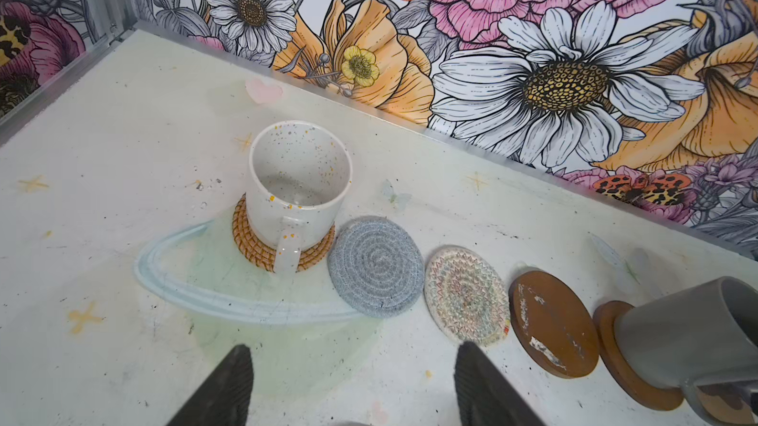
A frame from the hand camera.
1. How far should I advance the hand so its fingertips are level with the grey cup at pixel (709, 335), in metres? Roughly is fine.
Approx. 0.14 meters
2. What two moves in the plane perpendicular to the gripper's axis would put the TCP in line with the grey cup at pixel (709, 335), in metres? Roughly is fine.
0.33 meters to the right, then 0.17 meters down
